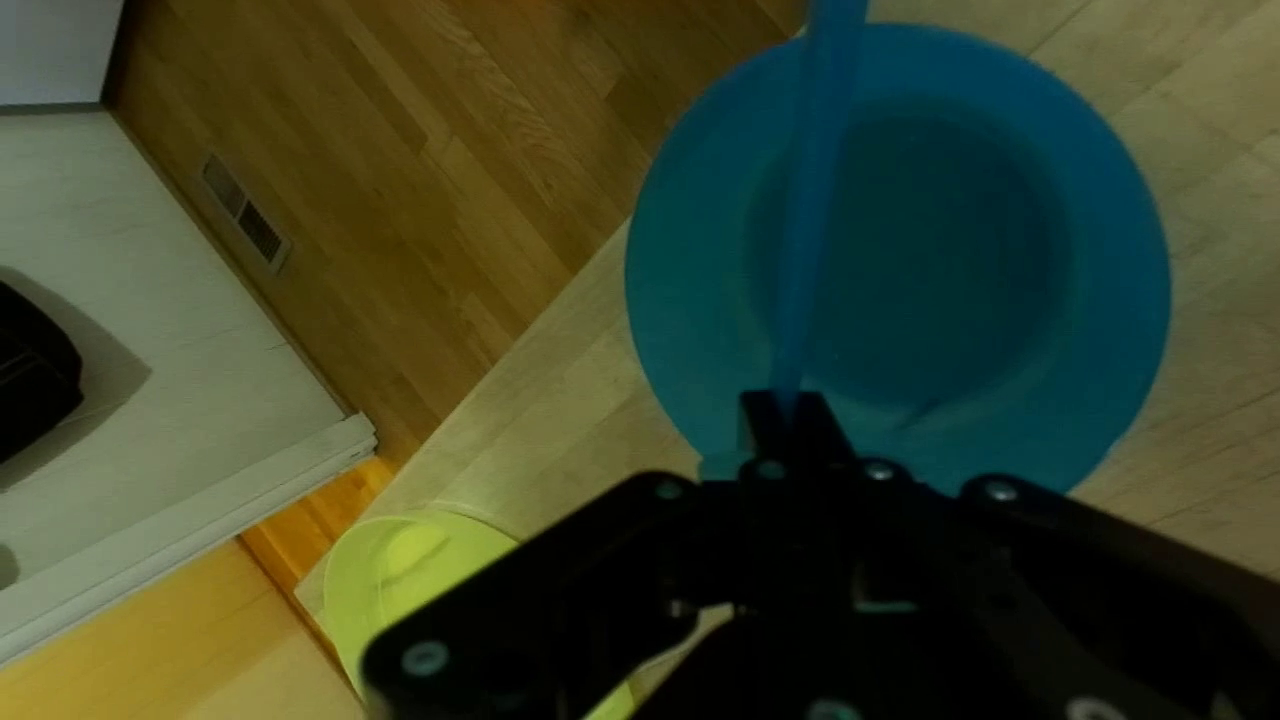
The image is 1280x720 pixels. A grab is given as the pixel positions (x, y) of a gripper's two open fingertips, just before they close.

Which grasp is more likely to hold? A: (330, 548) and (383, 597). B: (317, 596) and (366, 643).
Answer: A

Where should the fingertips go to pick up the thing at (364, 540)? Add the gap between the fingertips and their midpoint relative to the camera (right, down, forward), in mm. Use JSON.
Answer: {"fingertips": [[319, 534], [395, 606]], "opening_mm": 57, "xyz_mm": [-152, 109, 386]}

